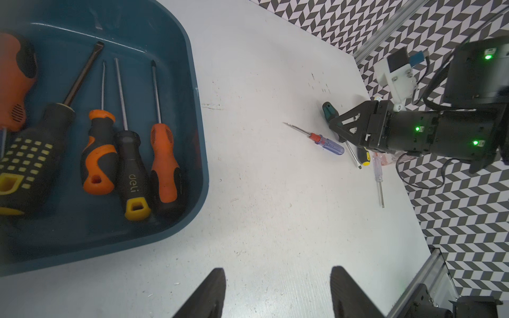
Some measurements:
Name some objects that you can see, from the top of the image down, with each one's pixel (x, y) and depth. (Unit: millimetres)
- clear handle screwdriver: [328, 144]; 410 mm
- clear handle screwdriver: [377, 159]; 527 mm
- orange black screwdriver: [99, 161]; 163 mm
- orange black screwdriver: [166, 180]; 183 mm
- black yellow screwdriver: [132, 183]; 171 mm
- dark blue plastic tray: [73, 224]; 159 mm

